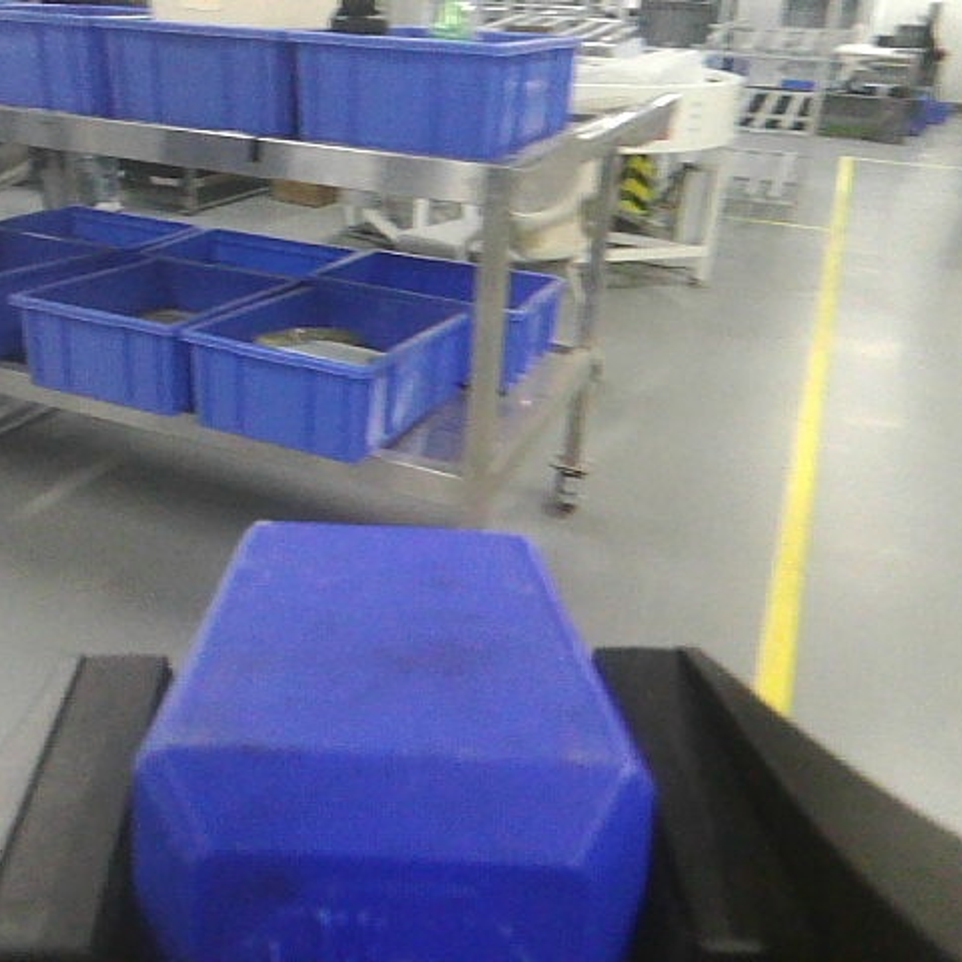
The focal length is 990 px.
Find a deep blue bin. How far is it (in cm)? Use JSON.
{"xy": [321, 405], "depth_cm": 169.8}
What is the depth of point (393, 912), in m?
0.076
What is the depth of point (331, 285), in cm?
211.6
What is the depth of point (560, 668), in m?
0.096
